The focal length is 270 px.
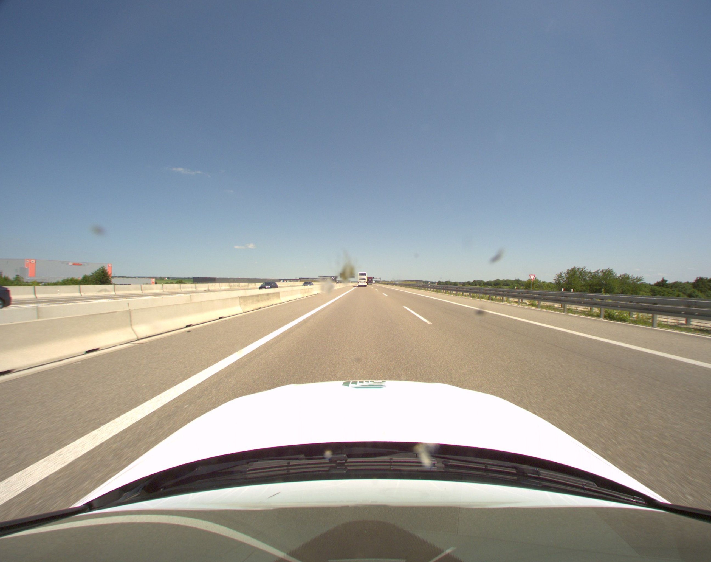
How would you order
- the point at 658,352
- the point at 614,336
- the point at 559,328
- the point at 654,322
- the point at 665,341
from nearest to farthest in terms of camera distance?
the point at 658,352 → the point at 665,341 → the point at 614,336 → the point at 559,328 → the point at 654,322

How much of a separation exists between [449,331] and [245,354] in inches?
218

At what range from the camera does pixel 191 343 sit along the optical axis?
6.66 m

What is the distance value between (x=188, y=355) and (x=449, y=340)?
5912 millimetres

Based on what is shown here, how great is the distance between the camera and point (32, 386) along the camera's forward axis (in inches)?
154

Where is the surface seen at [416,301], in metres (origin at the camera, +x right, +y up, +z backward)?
(4.13, -1.61, -19.56)

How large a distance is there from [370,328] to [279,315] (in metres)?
5.15

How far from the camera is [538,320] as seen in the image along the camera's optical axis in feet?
32.4

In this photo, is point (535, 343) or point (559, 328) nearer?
point (535, 343)

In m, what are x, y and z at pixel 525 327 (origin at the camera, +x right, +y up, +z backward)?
(5.28, -1.52, -8.54)

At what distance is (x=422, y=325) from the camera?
8.98 meters

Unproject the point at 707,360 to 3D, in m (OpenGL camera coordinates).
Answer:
(6.47, -1.49, -4.96)

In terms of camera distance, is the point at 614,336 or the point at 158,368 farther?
the point at 614,336

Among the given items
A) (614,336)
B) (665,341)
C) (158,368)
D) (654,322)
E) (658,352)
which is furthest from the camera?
(654,322)

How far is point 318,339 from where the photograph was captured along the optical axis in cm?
705

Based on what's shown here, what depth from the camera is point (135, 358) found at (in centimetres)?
539

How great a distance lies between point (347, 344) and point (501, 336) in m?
4.20

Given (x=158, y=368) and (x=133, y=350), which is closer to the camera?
(x=158, y=368)

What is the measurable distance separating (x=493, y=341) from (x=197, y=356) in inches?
266

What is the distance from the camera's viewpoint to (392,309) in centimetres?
1406

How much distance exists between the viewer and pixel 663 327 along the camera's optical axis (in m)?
9.10

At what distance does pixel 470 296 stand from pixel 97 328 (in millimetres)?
25083

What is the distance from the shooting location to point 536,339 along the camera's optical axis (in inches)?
267
